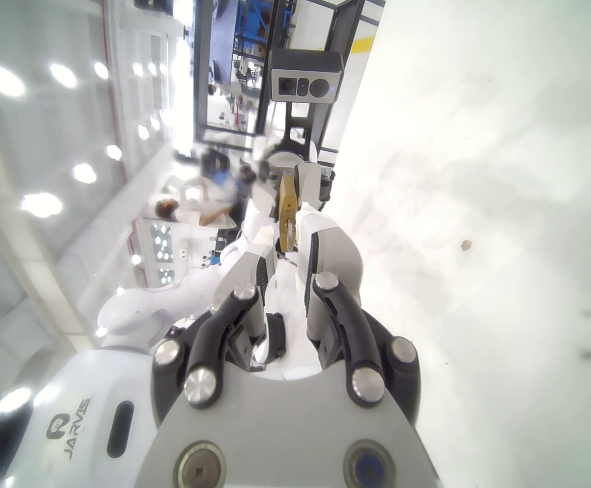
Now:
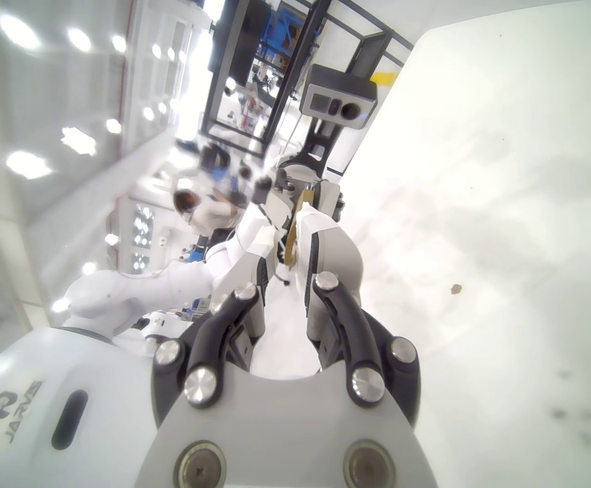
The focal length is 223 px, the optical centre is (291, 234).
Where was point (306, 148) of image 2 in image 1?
[287, 133]
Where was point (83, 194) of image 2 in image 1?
[101, 223]
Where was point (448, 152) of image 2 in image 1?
[437, 106]
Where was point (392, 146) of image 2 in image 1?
[381, 112]
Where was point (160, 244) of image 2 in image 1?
[181, 256]
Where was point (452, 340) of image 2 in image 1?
[470, 297]
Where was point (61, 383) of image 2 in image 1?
[107, 397]
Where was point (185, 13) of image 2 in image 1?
[157, 25]
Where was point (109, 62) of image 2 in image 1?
[96, 90]
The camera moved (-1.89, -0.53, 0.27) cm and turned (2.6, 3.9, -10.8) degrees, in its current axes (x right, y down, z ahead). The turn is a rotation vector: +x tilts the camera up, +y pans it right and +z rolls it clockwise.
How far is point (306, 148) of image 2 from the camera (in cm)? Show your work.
Match in image 1: (287, 133)
Lens distortion: small
Without the rotation = (287, 133) rotated by (-2.6, -3.9, 10.8) degrees = (290, 144)
Shift in x = 290 - 306 = -16 px
Pixels from centre = 290 - 291 = -1 px
Depth = (focal length * move right - pixels from centre * move ahead) / shift = (223 * (-1.89) - (-1) * 0.27) / (-16) = (-421.47 - (-0.27)) / (-16) = -421.2 / (-16) = 26.3 cm
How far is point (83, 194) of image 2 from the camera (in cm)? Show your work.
Match in image 1: (101, 223)
Lens distortion: too large to triangulate
Depth by eye ≈ 392.8 cm
